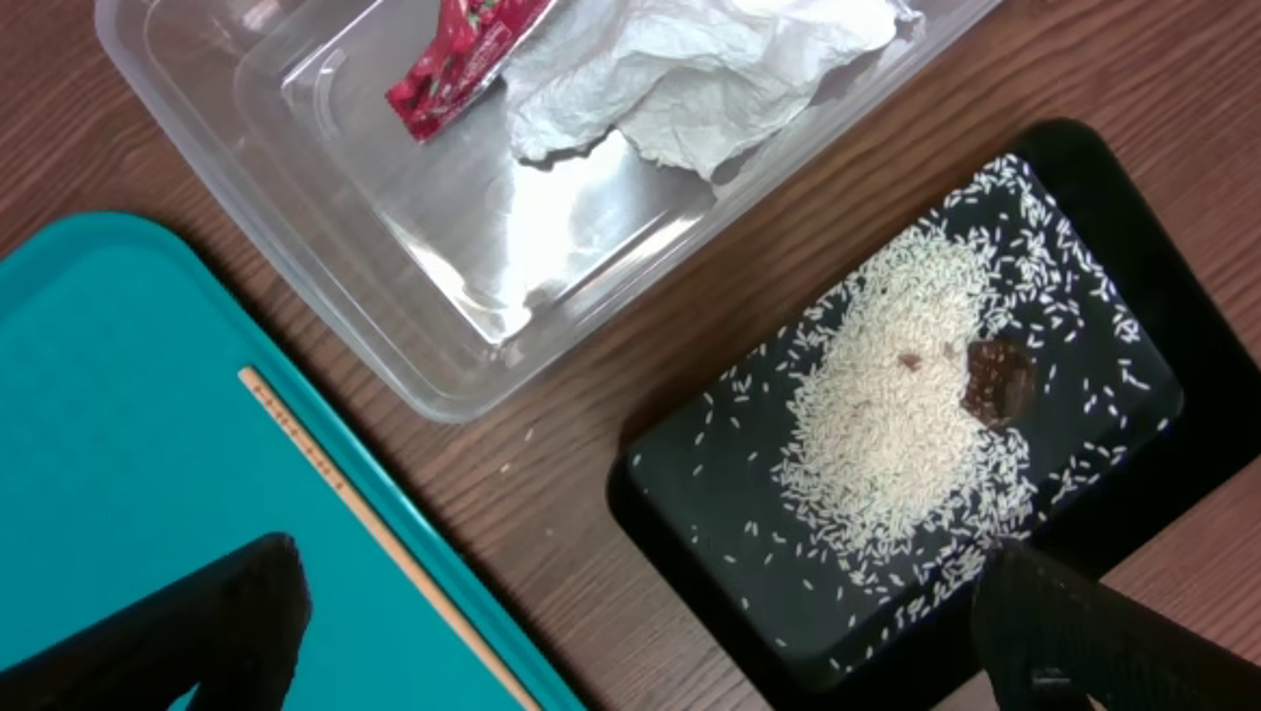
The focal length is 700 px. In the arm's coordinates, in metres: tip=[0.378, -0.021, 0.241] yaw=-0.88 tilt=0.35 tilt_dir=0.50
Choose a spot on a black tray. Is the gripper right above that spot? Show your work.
Black tray: at (1102, 524)
Going straight down, the gripper lands at: (603, 347)
Offset right in the image ≈ 0.248 m
Offset up in the image ≈ -0.086 m
Image right, in the arm's axes = (cos(yaw), sin(yaw)) = (cos(-0.88), sin(-0.88)) = (0.637, -0.771)
Image up, in the arm's axes = (-sin(yaw), cos(yaw)) = (0.771, 0.637)
Move = offset right × image right + offset up × image up = 0.248 × (0.637, -0.771) + (-0.086) × (0.771, 0.637) = (0.092, -0.246) m
Target = tip + move = (0.378, -0.021) + (0.092, -0.246) = (0.470, -0.267) m
Length of the move = √(0.092² + (-0.246)²) = 0.263 m
Lined up (within 0.02 m)? 0.263 ≥ 0.02, so no
